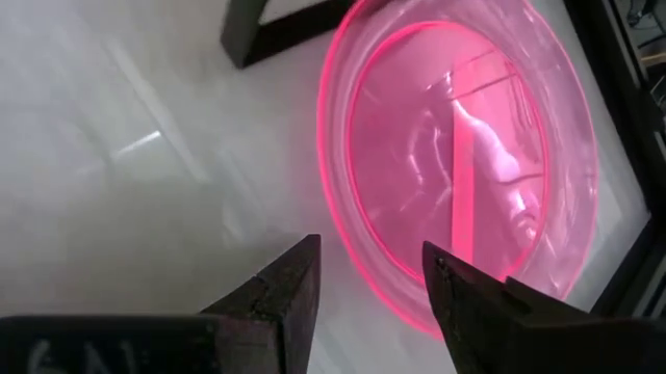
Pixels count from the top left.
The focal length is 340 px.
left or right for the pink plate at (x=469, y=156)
The answer is right.
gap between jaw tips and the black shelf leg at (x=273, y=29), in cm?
Approximately 7.9 cm.
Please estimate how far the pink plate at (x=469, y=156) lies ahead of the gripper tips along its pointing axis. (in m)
Roughly 0.049 m ahead of the tips.
